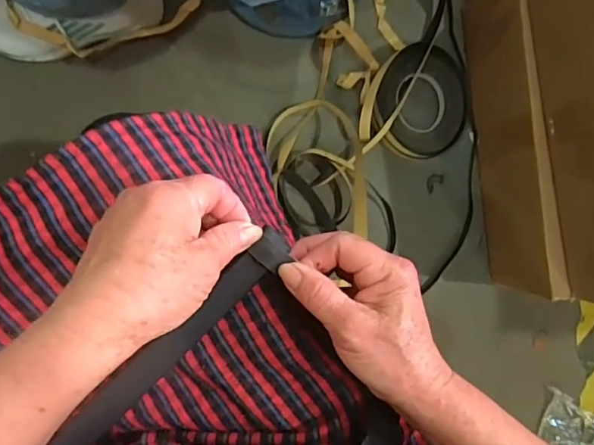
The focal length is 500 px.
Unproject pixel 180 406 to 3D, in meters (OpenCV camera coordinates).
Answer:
(-0.074, 0.118, 0.326)

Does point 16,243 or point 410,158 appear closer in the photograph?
point 16,243

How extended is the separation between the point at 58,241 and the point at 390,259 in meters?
0.20

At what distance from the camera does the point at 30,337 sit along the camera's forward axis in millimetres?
213

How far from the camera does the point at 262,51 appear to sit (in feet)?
2.46

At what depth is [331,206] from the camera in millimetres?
758

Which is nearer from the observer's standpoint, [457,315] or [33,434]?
[33,434]

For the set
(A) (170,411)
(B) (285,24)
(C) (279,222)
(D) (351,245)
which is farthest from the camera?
(B) (285,24)

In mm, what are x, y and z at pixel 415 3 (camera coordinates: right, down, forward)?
(183, -338, 764)

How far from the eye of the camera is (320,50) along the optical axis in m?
0.75

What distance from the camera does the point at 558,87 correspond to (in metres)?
0.58

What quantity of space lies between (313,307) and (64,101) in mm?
611

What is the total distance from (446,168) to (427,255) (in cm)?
13.9

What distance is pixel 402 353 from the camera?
0.27m

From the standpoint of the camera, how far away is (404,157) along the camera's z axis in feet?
2.49

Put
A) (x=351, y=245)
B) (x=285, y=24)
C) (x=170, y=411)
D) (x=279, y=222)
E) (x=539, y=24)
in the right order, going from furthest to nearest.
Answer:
1. (x=285, y=24)
2. (x=539, y=24)
3. (x=279, y=222)
4. (x=170, y=411)
5. (x=351, y=245)

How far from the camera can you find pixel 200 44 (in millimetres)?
744

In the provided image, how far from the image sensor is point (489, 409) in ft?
0.91

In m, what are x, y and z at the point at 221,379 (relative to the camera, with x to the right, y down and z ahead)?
(-0.047, 0.099, 0.317)

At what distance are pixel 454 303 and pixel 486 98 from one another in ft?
1.03

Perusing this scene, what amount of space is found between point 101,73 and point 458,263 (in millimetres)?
604

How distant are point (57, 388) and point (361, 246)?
0.17m

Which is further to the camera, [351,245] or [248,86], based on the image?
[248,86]
